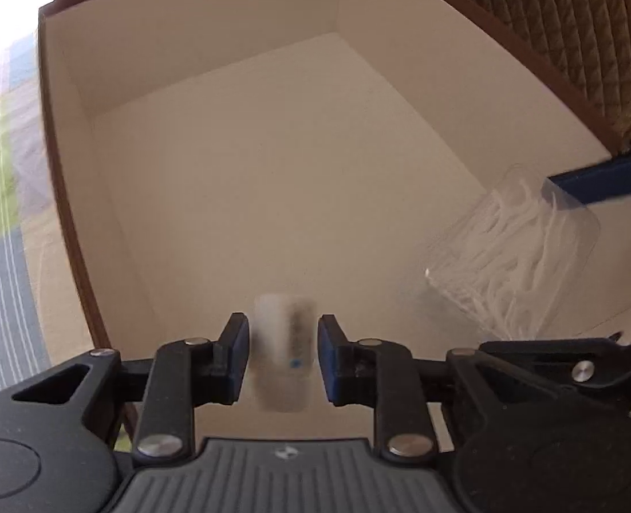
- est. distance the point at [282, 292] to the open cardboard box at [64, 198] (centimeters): 13.7
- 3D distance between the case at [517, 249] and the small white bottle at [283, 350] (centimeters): 9.8
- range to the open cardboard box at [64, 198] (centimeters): 14.3
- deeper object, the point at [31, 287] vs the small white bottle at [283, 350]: point at [31, 287]
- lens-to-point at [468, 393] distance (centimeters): 7.9
